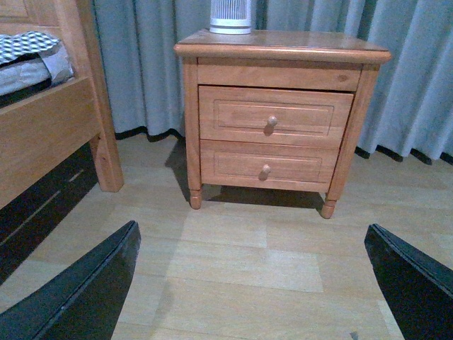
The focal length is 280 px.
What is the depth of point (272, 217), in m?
0.867
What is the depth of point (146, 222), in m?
0.831
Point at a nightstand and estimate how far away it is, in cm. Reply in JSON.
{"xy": [277, 100], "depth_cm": 68.0}
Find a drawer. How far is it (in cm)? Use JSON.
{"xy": [307, 118], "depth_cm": 69.6}
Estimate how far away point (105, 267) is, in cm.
7.7
